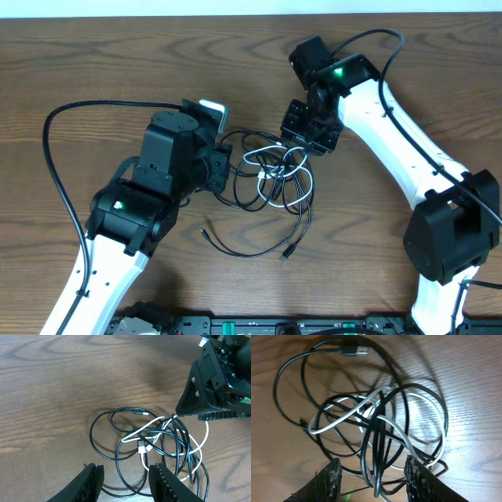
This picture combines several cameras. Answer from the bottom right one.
> As seen by the hand camera, should the hand move up or down to line up on the black USB plug at [355, 350]?
up
> In which direction and by how much should the end effector translate sideways to align with the black USB plug at [355, 350] (m)? No need to be exact.
left by 0.02 metres
> What is the forward (approach-axis) distance from the jaw tips to the black USB plug at [355, 350] (m)? No need to be exact.
~0.13 metres
